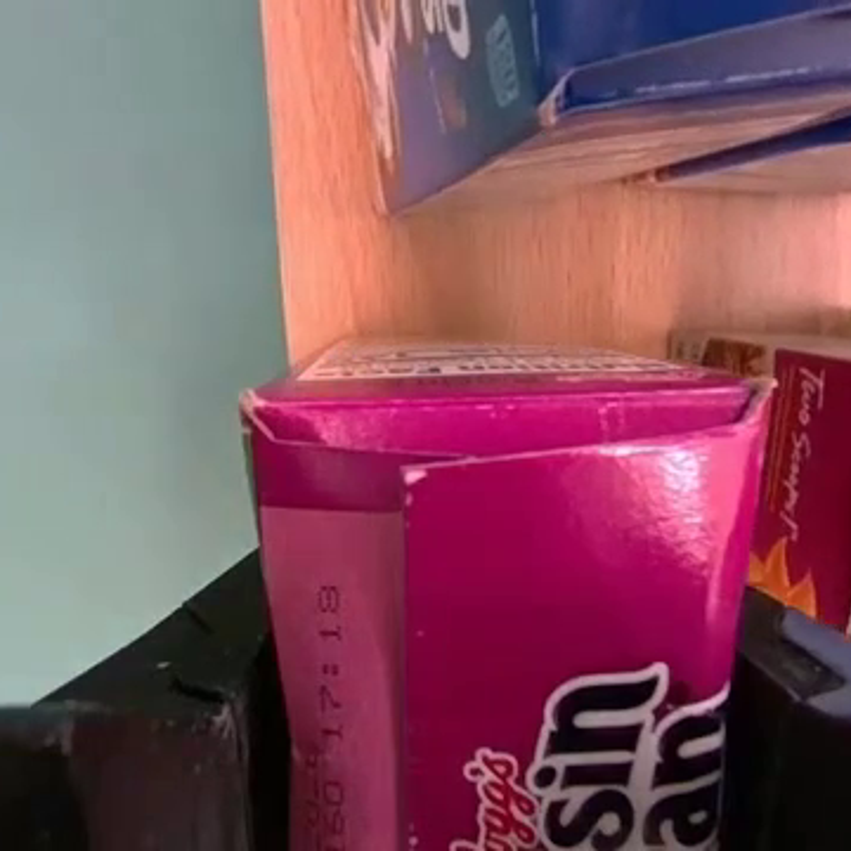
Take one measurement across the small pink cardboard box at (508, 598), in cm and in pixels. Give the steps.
True span ~ 3.9 cm
Edges: (268, 598), (741, 598)
Span in pixels = 741 - 268 = 473 px
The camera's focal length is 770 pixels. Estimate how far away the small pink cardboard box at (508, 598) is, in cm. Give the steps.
Distance from the camera = focal length * true span / span in pixels = 770 * 3.9 / 473 = 6.3 cm
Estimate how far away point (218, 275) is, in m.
0.242
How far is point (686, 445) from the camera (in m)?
0.058
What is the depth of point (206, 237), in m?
0.239
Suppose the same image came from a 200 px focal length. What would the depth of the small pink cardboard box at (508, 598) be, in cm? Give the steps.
Distance from the camera = focal length * true span / span in pixels = 200 * 3.9 / 473 = 1.6 cm
